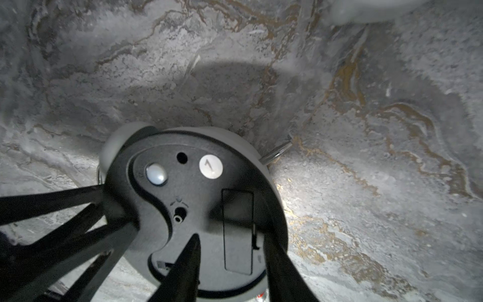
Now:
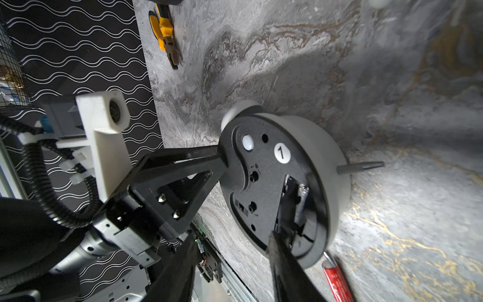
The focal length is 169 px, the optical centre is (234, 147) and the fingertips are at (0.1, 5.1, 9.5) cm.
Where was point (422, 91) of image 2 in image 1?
[328, 106]
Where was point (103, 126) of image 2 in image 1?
out of view
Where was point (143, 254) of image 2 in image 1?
out of view
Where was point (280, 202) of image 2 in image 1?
[224, 226]
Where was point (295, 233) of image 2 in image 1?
[252, 249]
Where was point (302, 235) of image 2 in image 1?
[258, 247]
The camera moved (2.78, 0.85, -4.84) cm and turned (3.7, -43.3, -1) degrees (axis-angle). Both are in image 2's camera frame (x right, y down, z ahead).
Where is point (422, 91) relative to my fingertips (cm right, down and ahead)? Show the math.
In image 1: (328, 106)
Lens distortion: small
Without the rotation = (328, 106) rotated by (-3.7, 43.3, 1) degrees = (754, 61)
Parallax in x = 754 - 422 = 332 px
Pixels from centre = 754 - 234 = 520 px
Depth = (focal length * move right - pixels from centre * move ahead) / parallax = (169 * 2.78 - 520 * (-4.84)) / 332 = (469.82 - (-2516.8)) / 332 = 2986.62 / 332 = 9.0 cm
Right of the camera ≈ 10.1 cm
Down from the camera ≈ -2.8 cm
From the fingertips = (right, down, depth) - fingertips = (10.1, -2.8, 9.0) - (0.1, 5.1, 9.5) = (10.0, -7.9, -0.5) cm
Between the fingers? no
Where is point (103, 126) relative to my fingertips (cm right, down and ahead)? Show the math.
In image 1: out of view, so can't triangulate
Estimated depth ≈ 13.7 cm
Right of the camera = (x - centre x) * depth / focal length = (103 - 234) * 13.7 / 169 = -10.6 cm
Down from the camera = (y - centre y) * depth / focal length = (126 - 147) * 13.7 / 169 = -1.7 cm
From the fingertips = (right, down, depth) - fingertips = (-10.6, -1.7, 13.7) - (0.1, 5.1, 9.5) = (-10.7, -6.8, 4.2) cm
Between the fingers? no
